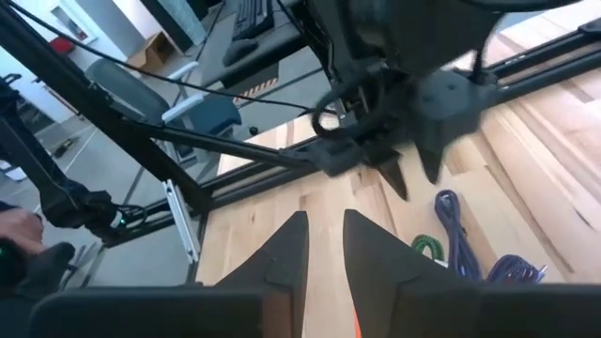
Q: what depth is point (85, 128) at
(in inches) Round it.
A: 193 in
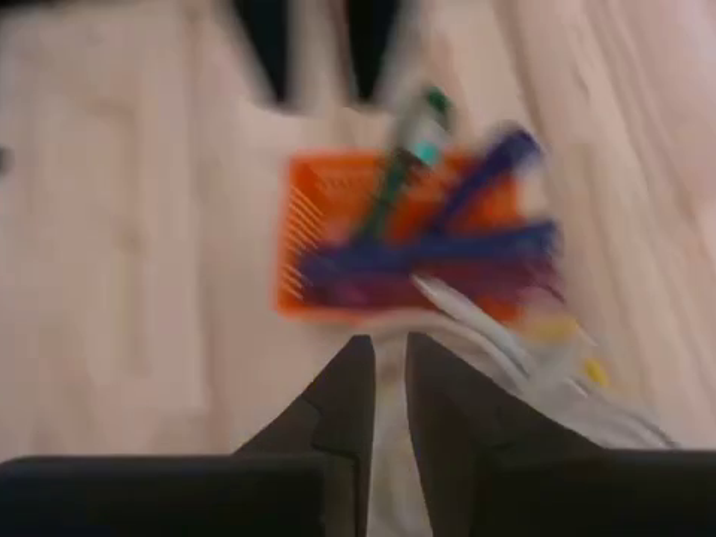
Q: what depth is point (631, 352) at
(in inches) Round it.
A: 13 in
